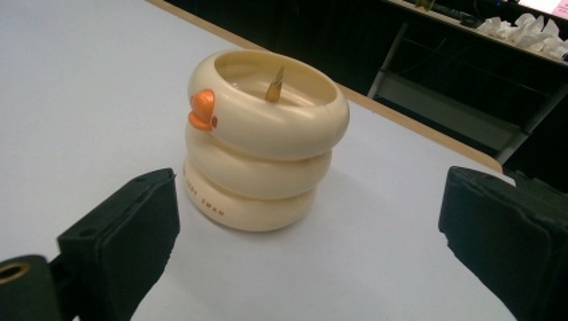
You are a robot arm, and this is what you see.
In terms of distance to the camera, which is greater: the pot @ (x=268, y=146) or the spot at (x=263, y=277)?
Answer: spot at (x=263, y=277)
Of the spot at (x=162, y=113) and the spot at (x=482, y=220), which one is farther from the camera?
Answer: spot at (x=162, y=113)
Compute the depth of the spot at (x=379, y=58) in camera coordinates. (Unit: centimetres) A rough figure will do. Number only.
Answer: 169
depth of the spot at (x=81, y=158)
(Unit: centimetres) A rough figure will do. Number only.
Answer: 22
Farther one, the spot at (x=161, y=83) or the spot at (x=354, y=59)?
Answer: spot at (x=354, y=59)
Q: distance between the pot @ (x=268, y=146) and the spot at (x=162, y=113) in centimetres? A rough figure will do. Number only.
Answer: 18
